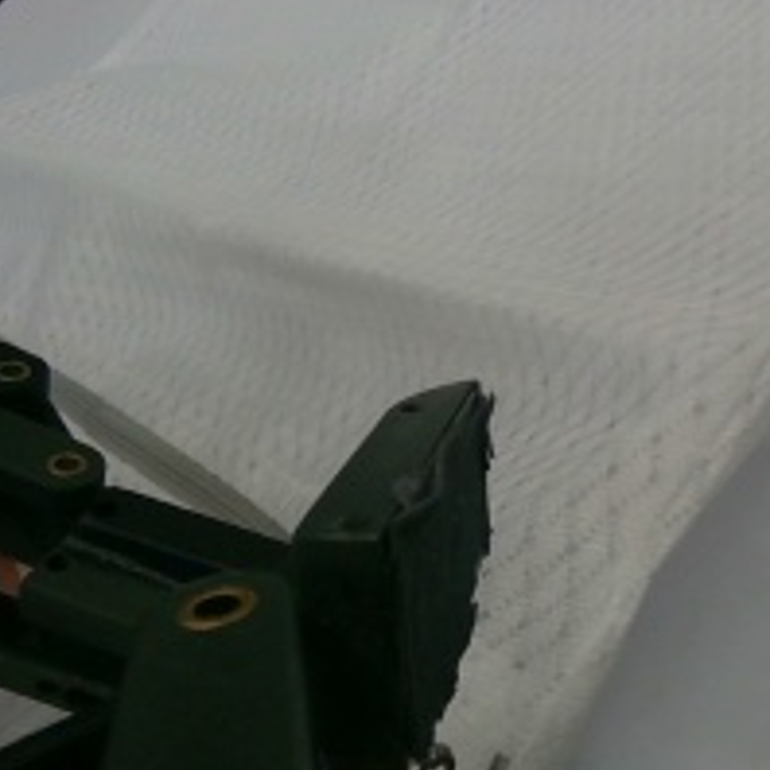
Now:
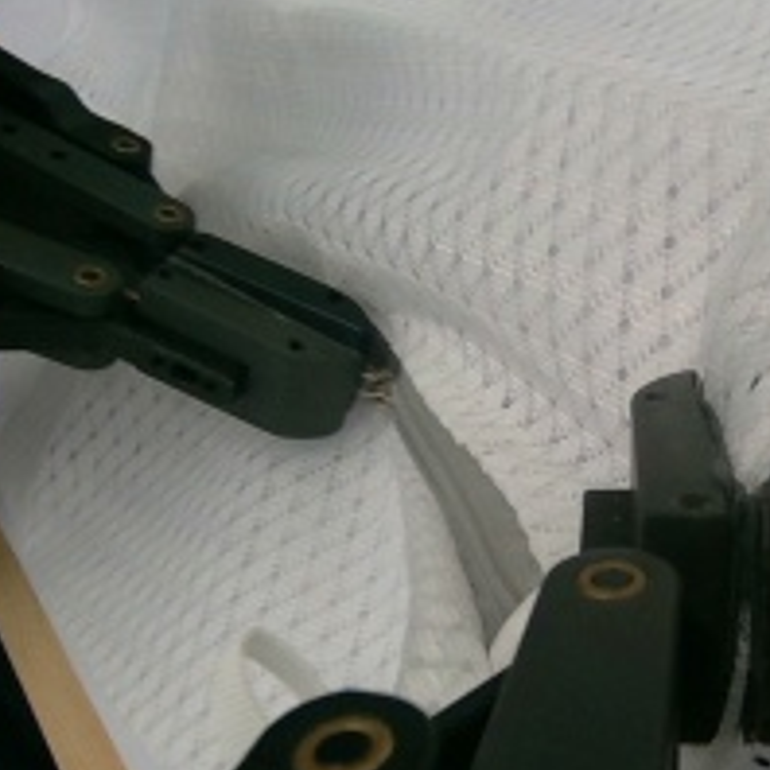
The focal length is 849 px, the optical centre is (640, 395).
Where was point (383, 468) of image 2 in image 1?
hidden
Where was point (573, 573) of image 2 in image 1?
on the gripper
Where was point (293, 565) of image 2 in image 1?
hidden
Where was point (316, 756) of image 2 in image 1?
on the gripper
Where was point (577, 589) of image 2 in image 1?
on the gripper
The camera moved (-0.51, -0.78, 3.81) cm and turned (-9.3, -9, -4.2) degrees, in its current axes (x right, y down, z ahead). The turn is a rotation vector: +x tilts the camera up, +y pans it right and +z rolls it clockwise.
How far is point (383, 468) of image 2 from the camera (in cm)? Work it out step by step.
Same point in image 1: hidden, so can't triangulate
Estimated depth ~ 16.4 cm
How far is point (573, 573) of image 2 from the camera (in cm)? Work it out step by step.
Same point in image 1: it moves with the camera, so can't triangulate
Estimated depth ~ 7.3 cm
